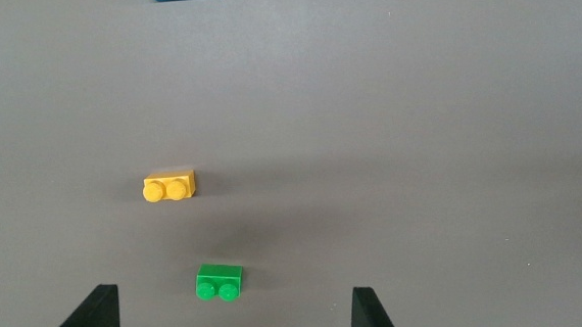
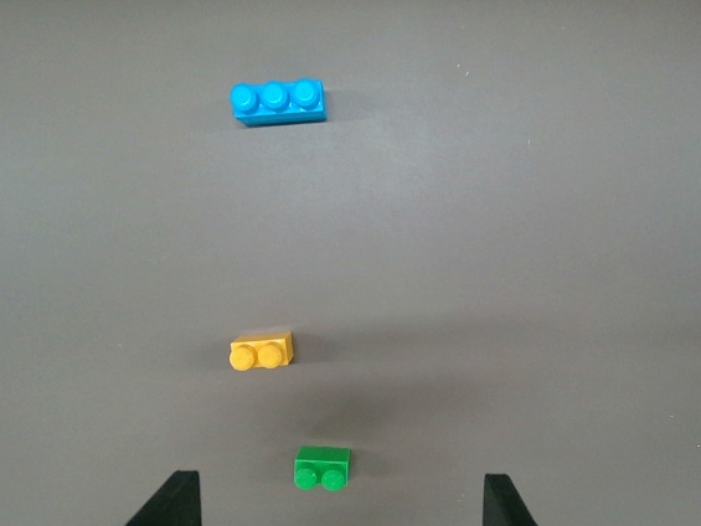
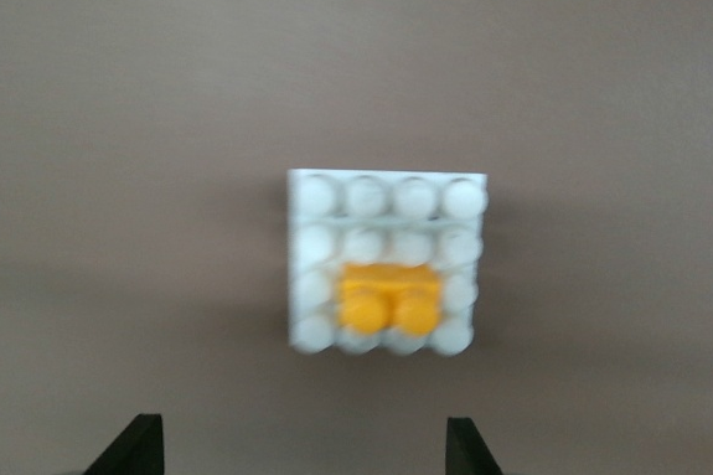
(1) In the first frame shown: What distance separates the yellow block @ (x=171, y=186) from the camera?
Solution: 53.5 cm
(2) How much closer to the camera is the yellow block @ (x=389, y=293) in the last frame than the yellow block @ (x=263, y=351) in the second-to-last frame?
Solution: 23.5 cm
